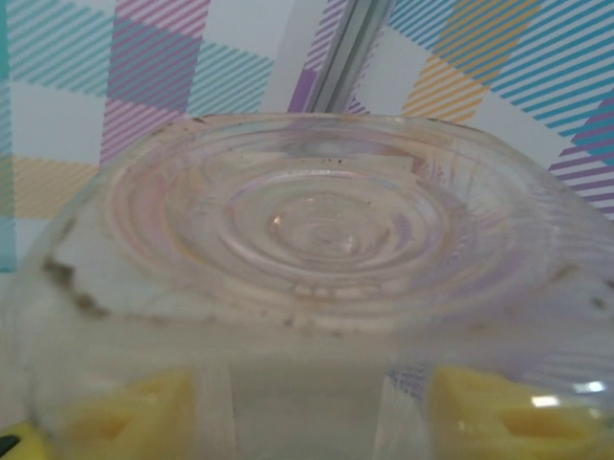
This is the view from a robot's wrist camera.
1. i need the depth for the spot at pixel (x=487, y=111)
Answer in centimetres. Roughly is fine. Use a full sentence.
The photo places the spot at pixel (x=487, y=111) at a depth of 35 cm.
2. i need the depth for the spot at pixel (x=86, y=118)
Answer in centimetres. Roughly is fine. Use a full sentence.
The photo places the spot at pixel (x=86, y=118) at a depth of 46 cm.
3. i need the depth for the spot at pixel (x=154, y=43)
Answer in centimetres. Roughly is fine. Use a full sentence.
The photo places the spot at pixel (x=154, y=43) at a depth of 43 cm.
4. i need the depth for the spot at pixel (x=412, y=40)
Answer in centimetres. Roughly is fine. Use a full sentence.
The photo places the spot at pixel (x=412, y=40) at a depth of 43 cm.
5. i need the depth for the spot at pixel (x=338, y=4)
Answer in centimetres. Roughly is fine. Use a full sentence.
The photo places the spot at pixel (x=338, y=4) at a depth of 47 cm.
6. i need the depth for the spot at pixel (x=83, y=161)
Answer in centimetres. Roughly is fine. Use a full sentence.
The photo places the spot at pixel (x=83, y=161) at a depth of 49 cm.
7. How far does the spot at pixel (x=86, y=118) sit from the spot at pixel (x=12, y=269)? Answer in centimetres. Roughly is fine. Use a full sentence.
A string stretched from the spot at pixel (x=12, y=269) to the spot at pixel (x=86, y=118) would measure 25 cm.
